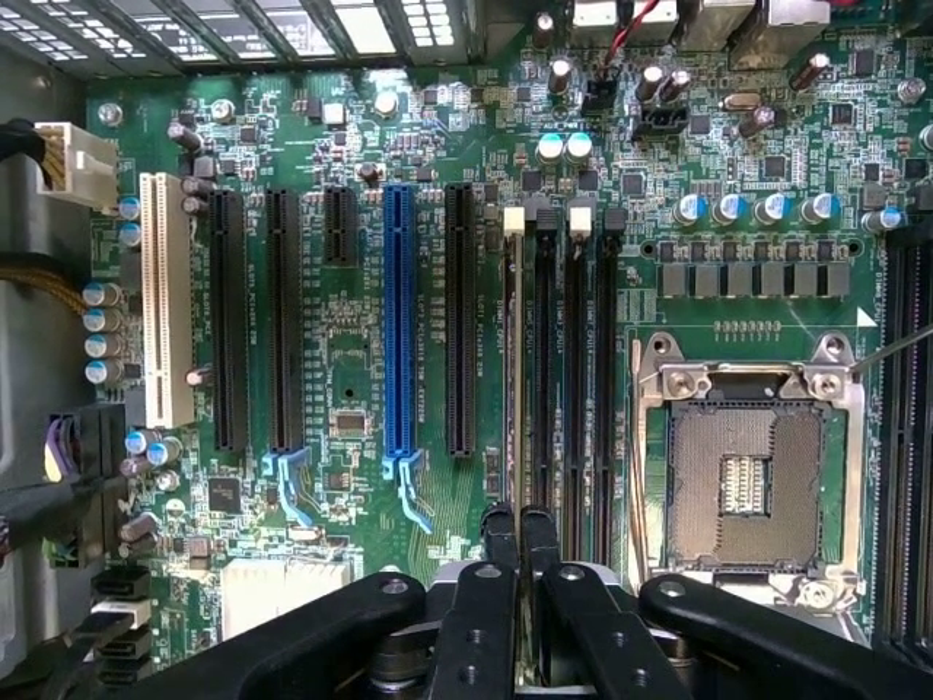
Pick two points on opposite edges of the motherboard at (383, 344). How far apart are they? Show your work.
Real size ~ 27.0 cm
Edge pixels: (93, 356), (882, 325)
Apparent size = sqrt((882 - 93)**2 + (356 - 325)**2) = 790 px
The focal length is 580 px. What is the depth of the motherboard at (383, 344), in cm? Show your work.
Distance from the camera = focal length * real size / apparent size = 580 * 27.0 / 790 = 19.8 cm
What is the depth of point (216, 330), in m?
0.198
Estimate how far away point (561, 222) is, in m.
0.192
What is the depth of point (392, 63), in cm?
19.4
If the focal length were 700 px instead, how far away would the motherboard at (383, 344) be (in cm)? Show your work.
Distance from the camera = focal length * real size / apparent size = 700 * 27.0 / 790 = 23.9 cm
